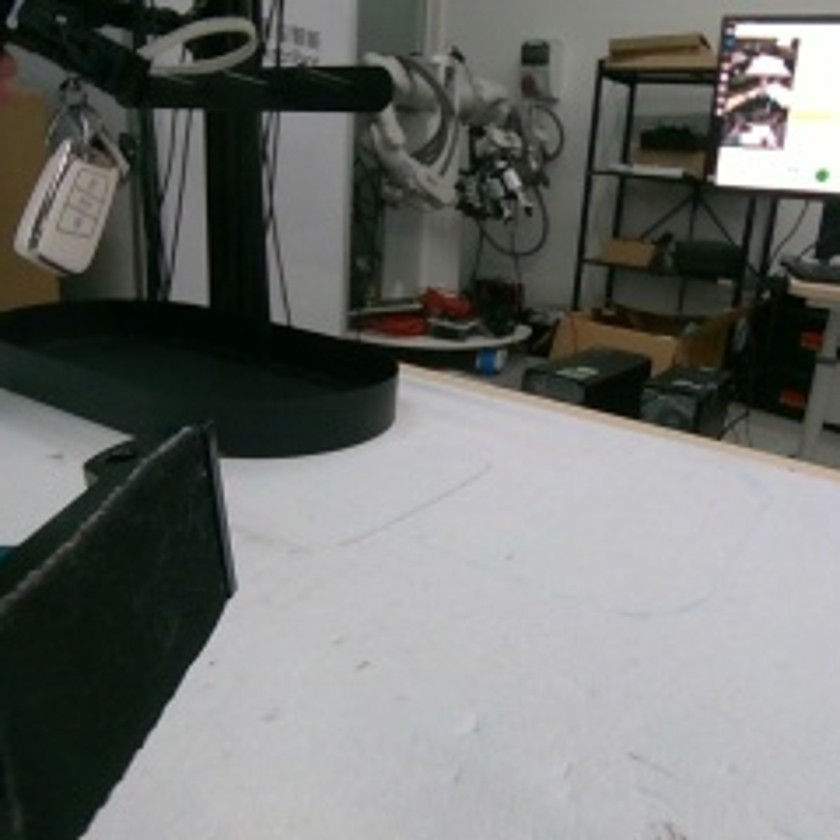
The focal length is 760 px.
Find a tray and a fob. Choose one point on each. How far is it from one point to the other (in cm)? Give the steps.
Tray: at (187, 376), depth ≈ 50.3 cm
Fob: at (68, 201), depth ≈ 37.7 cm
Offset in the image plane ≈ 8.0 cm
Depth offset = 50.3 − 37.7 = 12.6 cm
Total distance = √(offset in the image plane² + depth offset²) = √(8.0² + 12.6²) = 14.9 cm
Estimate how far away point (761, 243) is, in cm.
302.8
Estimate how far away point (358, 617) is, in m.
0.256
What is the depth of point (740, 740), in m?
0.213
